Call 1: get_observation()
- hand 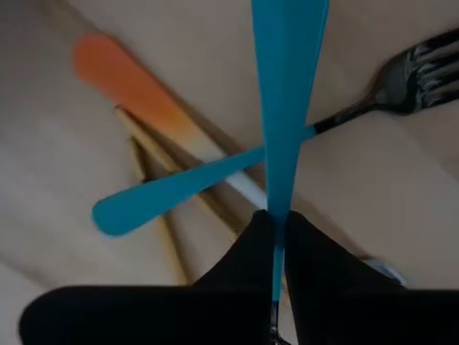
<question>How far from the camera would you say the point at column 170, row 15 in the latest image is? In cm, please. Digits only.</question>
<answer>10.8</answer>
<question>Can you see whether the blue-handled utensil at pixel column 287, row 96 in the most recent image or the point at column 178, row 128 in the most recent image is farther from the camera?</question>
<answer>point at column 178, row 128 in the most recent image</answer>
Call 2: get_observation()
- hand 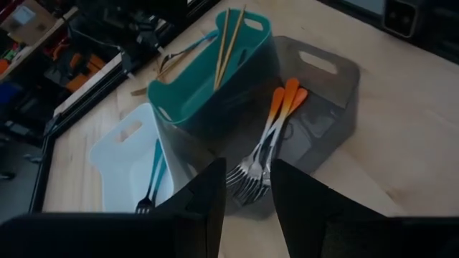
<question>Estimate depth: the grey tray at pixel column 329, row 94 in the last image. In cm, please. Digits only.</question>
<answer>29.0</answer>
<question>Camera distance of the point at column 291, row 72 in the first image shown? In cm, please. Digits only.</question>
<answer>8.5</answer>
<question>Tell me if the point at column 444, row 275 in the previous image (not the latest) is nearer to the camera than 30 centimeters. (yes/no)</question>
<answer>yes</answer>
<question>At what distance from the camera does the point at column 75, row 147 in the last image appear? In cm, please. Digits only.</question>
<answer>59.1</answer>
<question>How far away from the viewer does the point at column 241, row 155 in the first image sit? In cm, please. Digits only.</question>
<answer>11.8</answer>
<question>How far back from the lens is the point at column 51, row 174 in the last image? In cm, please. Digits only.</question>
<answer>57.9</answer>
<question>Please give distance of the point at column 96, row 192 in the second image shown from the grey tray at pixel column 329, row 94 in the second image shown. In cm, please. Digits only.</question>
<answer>44.6</answer>
